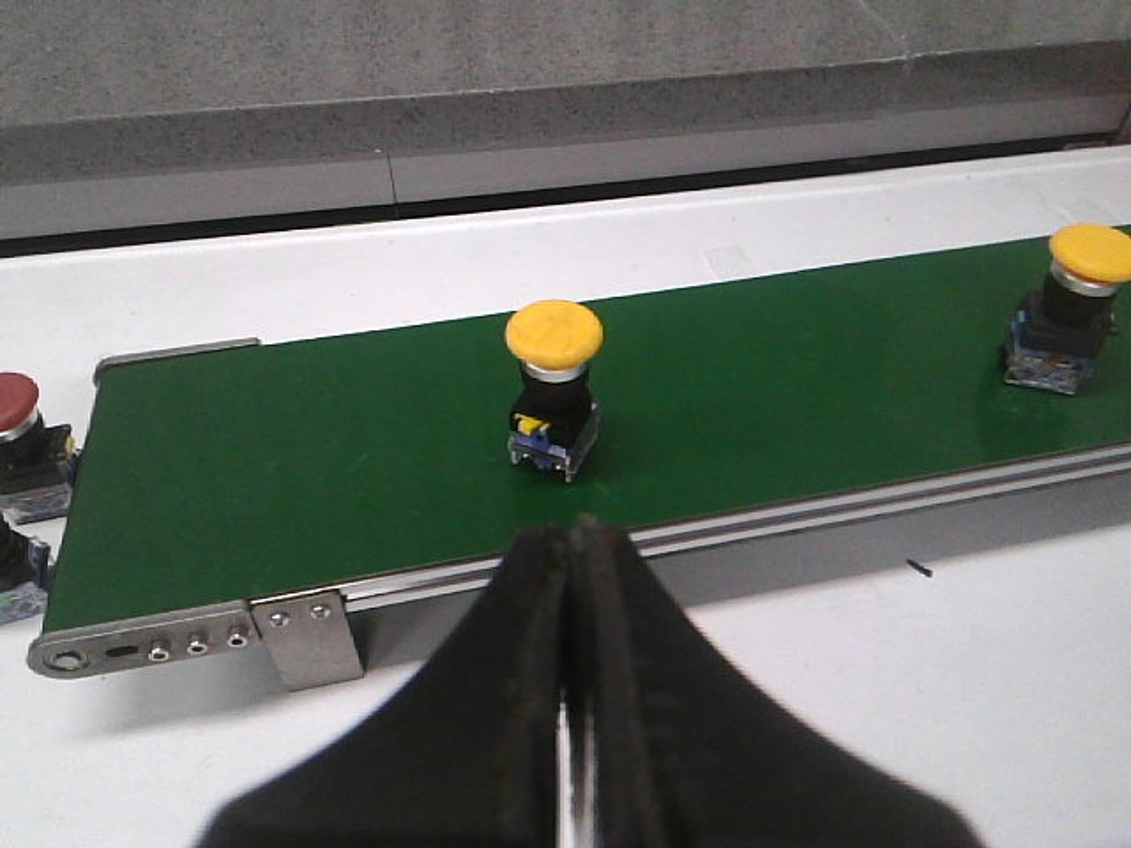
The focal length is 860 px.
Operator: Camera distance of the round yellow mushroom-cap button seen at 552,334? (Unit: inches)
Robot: Around 13.3 inches
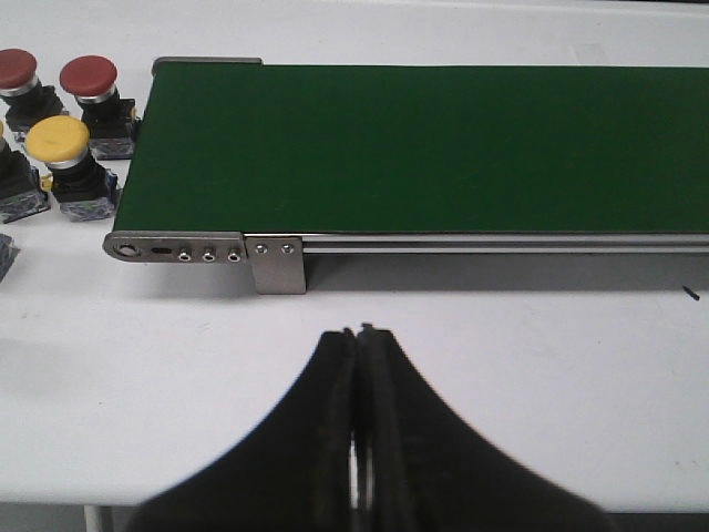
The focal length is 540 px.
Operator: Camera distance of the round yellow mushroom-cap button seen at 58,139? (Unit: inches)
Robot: Around 13.6 inches
